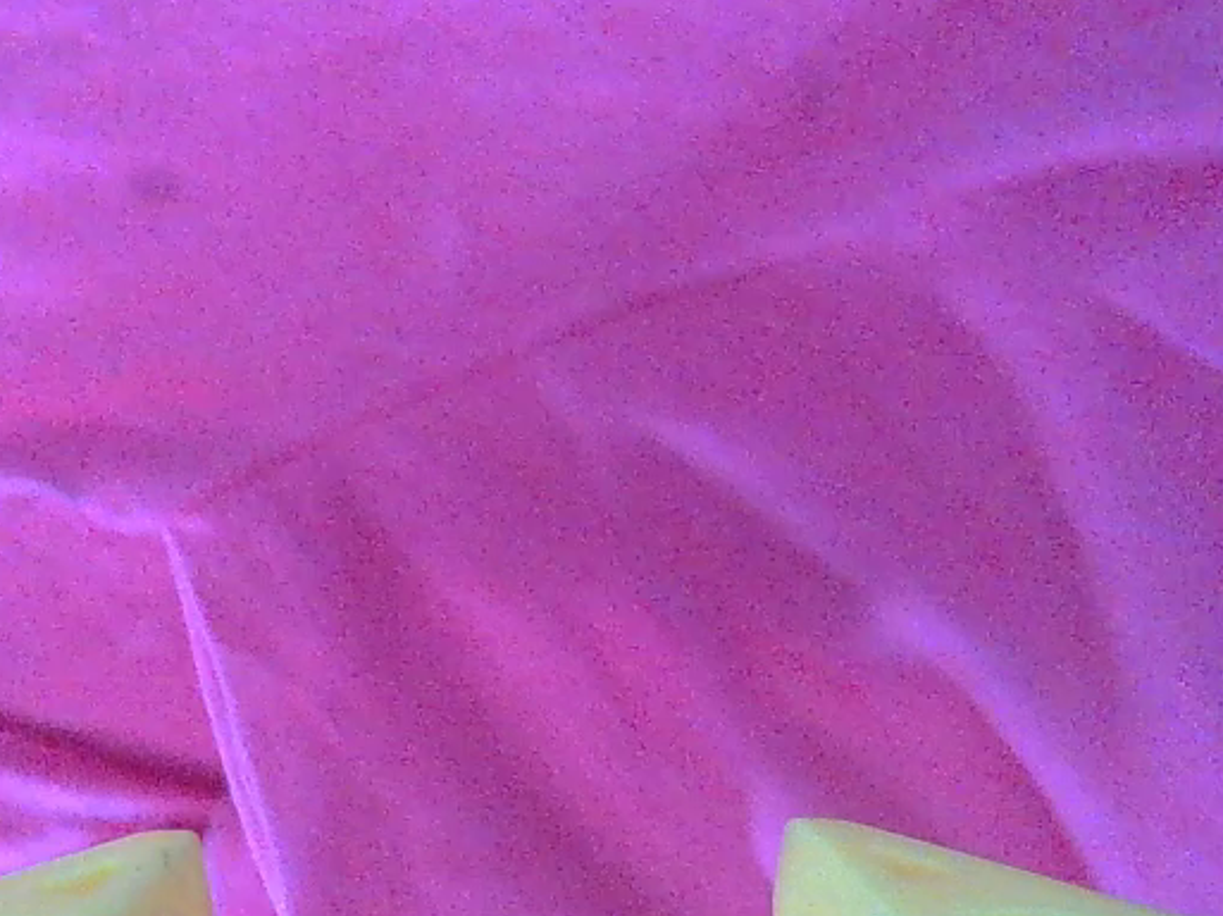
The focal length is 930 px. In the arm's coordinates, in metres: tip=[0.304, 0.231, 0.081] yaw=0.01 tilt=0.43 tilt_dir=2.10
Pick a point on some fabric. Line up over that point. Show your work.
Fabric: at (475, 435)
Where the gripper would land: (569, 714)
Error right in the picture: about -0.016 m
Error up in the picture: about 0.045 m
Picture right, in the arm's axes = (cos(yaw), sin(yaw)) = (cos(0.01), sin(0.01)) = (1.000, 0.010)
Picture up, in the arm's axes = (-sin(yaw), cos(yaw)) = (-0.010, 1.000)
Move = error right * picture right + error up * picture up = -0.016 * (1.000, 0.010) + 0.045 * (-0.010, 1.000) = (-0.016, 0.045) m
New position = tip + move = (0.304, 0.231) + (-0.016, 0.045) = (0.288, 0.276) m
Distance to move = sqrt((-0.016)^2 + 0.045^2) = 0.048 m
Lined up before moving (within 0.02 m)? 0.048 >= 0.02, so no
